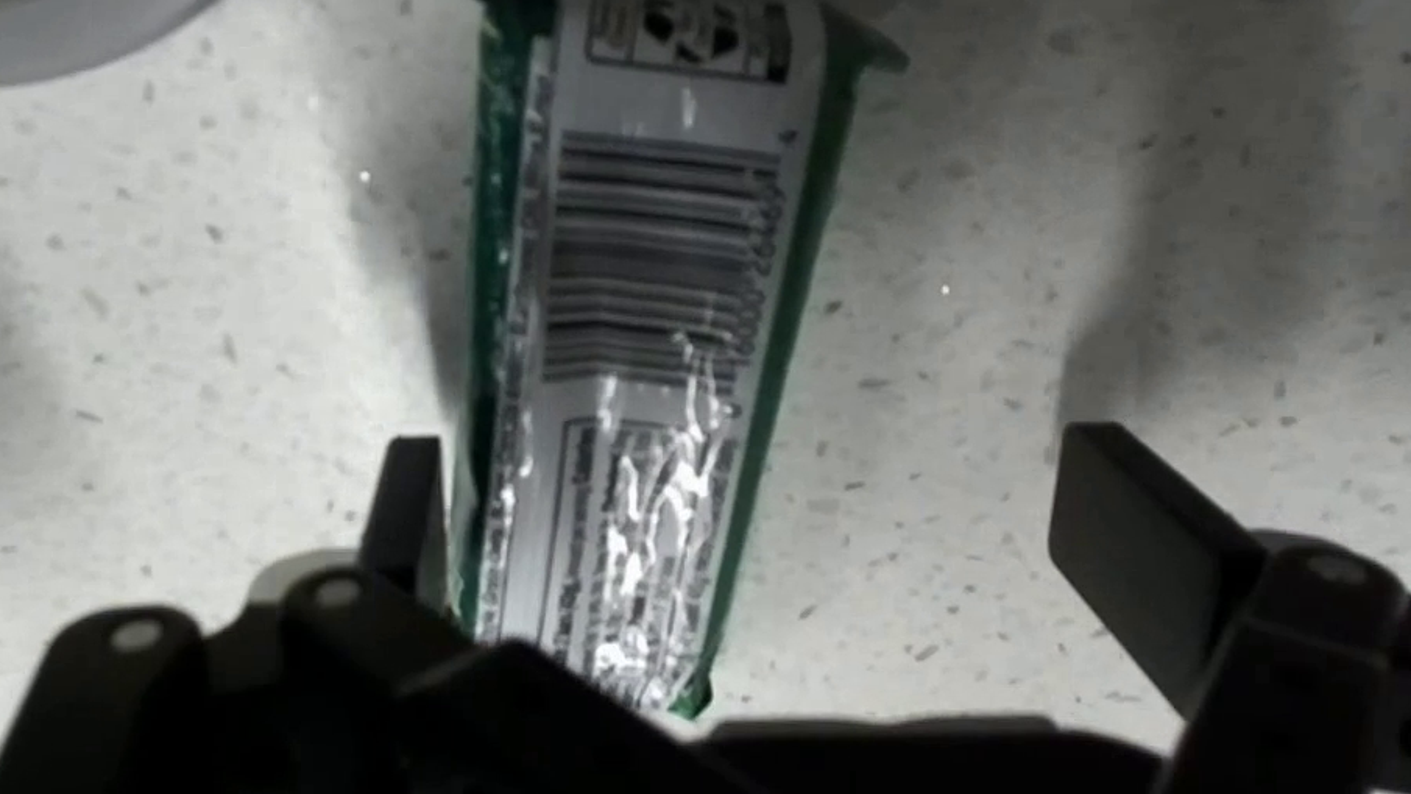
Planning a pinch grasp: is the barcode narrower than the 4.6 centimetres finger gap? True or false?
true
